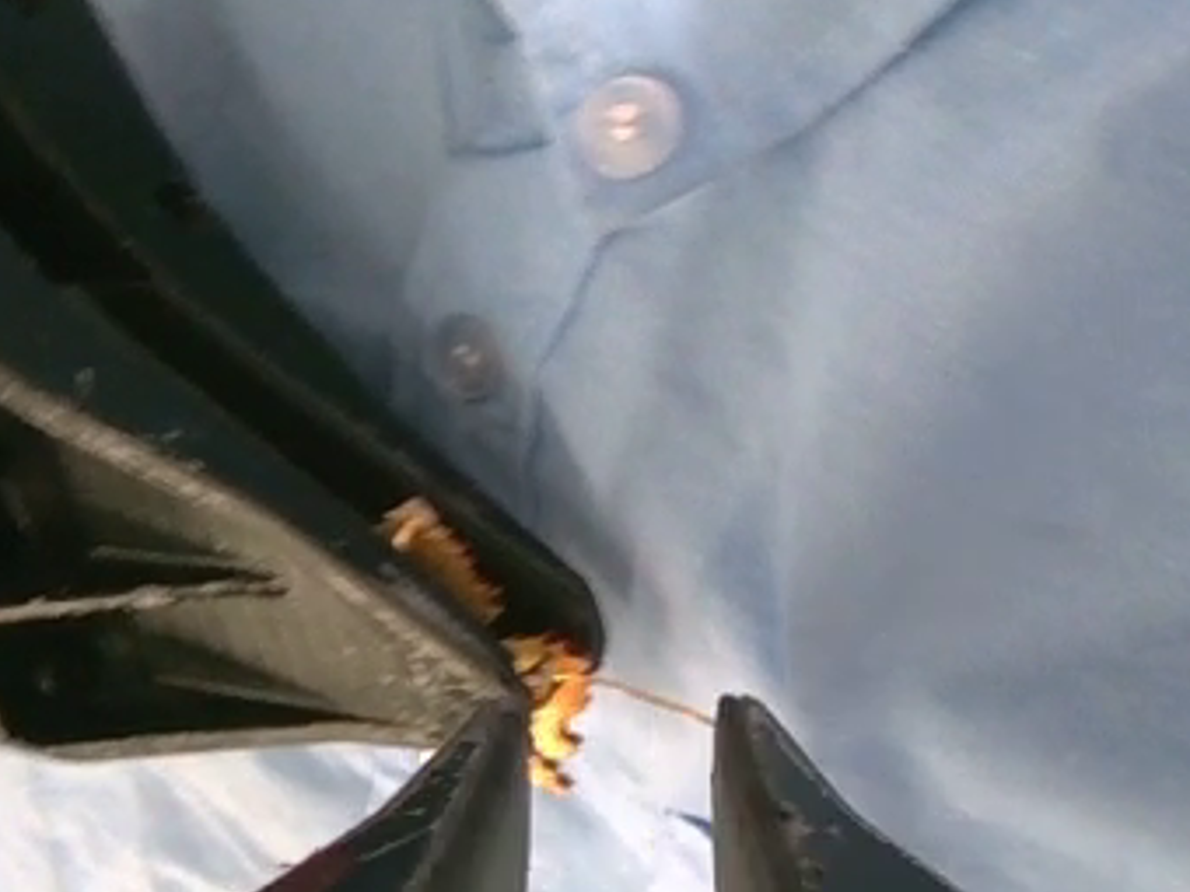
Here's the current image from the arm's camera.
1. If you cut the photo vertically between the clothing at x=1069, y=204 and the button at x=635, y=117, would the button at x=635, y=117 be on the left-hand piece?
Yes.
2. Scanning this image right to left, as in Arabic, would you reach the clothing after or before the centre?
Before.
